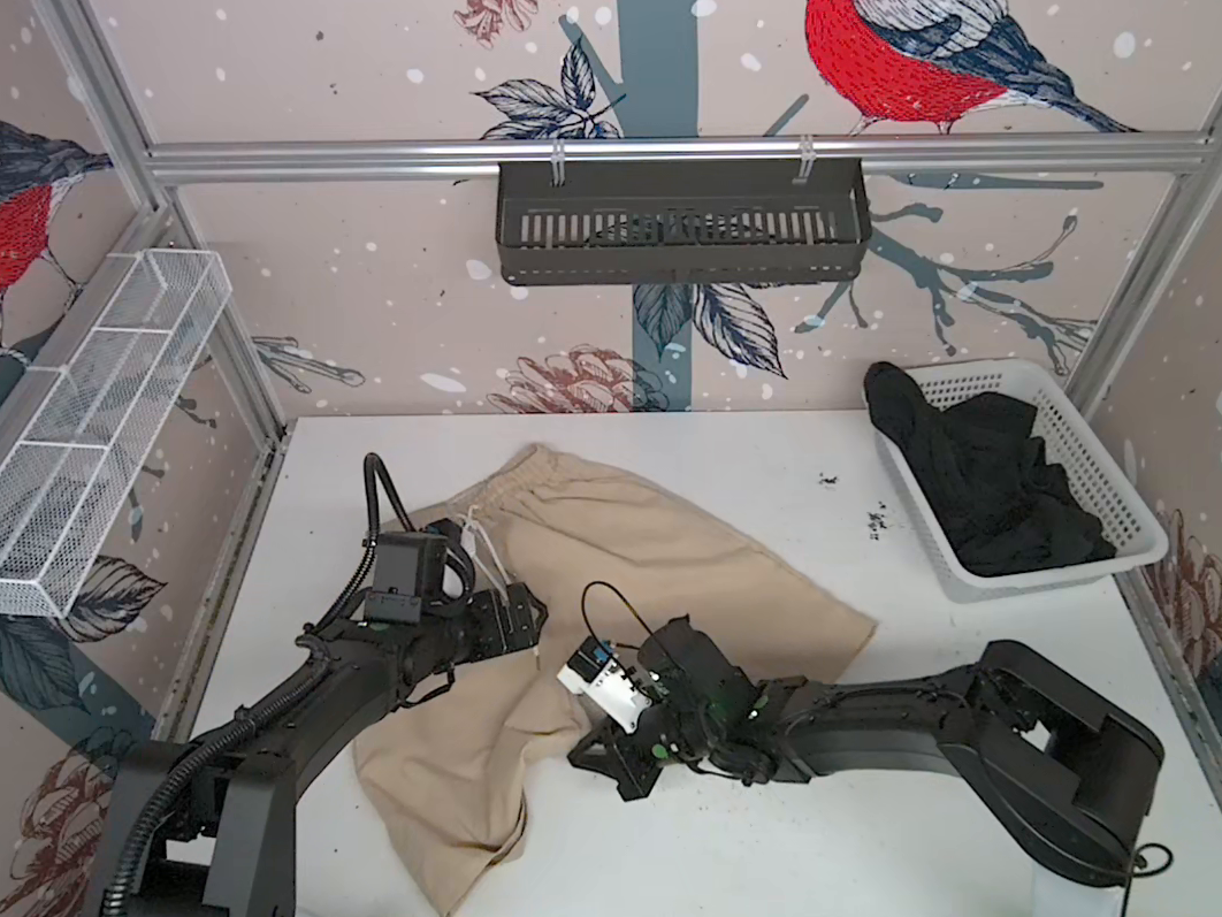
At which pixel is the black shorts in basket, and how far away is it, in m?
(982, 463), 1.100 m
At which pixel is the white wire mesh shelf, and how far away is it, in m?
(112, 364), 0.859 m
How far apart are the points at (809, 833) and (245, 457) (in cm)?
93.4
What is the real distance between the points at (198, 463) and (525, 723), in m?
0.58
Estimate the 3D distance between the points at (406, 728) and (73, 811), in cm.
33.1
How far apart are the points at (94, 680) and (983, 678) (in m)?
0.86
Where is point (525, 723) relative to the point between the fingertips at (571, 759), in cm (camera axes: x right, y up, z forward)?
-5.0, 3.3, 1.8
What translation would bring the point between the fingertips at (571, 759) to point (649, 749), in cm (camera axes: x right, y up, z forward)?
7.9, 3.6, -8.2
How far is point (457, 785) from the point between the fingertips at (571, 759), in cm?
12.2
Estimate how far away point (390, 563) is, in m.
0.72
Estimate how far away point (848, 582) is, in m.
1.05
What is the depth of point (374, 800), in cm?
85.8
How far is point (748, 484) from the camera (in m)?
1.16
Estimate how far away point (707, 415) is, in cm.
125.6
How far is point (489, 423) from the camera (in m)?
1.24
